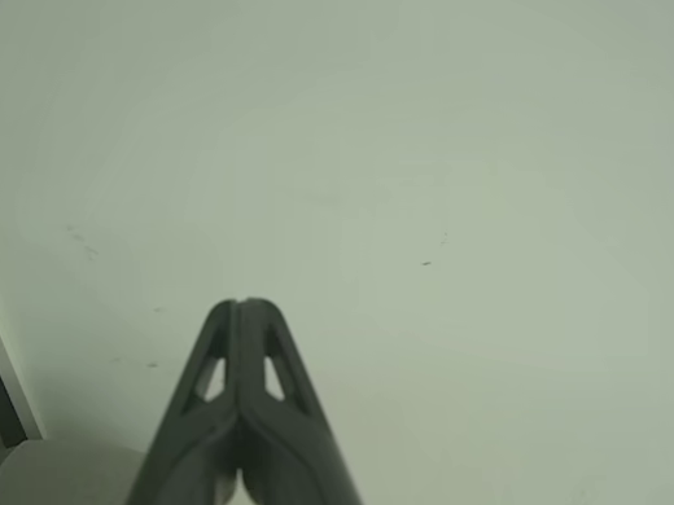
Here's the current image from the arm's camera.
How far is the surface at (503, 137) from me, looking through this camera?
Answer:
635 mm
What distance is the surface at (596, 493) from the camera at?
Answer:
796 mm
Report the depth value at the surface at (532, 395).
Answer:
748 mm
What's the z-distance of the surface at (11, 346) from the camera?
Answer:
709 mm
